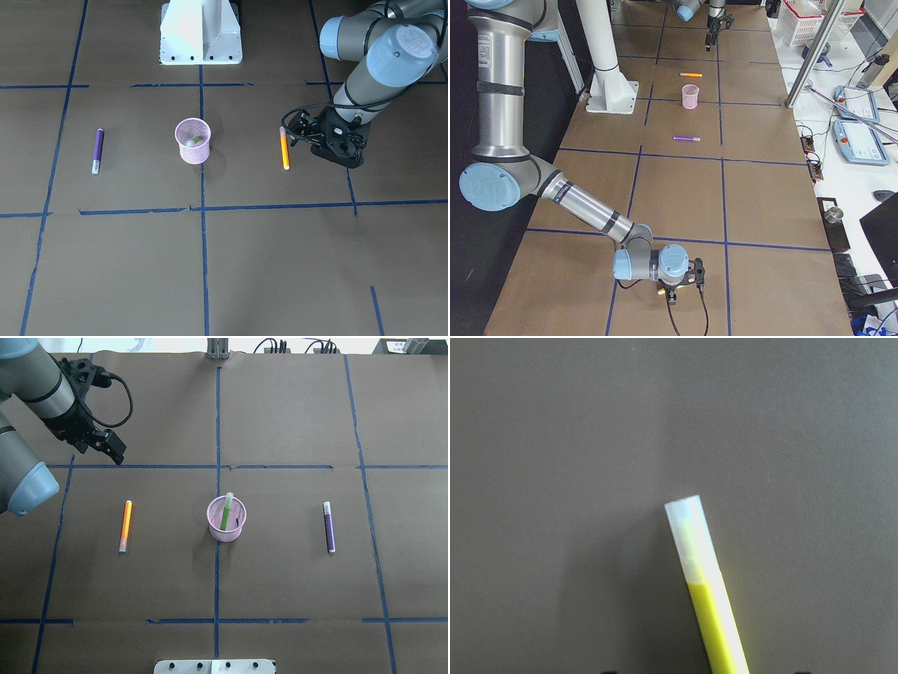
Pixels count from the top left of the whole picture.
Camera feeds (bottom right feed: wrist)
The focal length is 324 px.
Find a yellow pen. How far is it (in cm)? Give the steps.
Pixel: (705, 583)
Opposite edges: (690, 593), (725, 583)
Size in the image = sqrt((725 - 690)^2 + (593 - 583)^2) = 36 px
Real size: about 1.5 cm
Depth = focal length * real size / size in the image = 324 * 1.5 / 36 = 13.5 cm
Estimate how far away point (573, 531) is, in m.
0.146
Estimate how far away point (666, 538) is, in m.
0.146
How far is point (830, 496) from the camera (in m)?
0.145
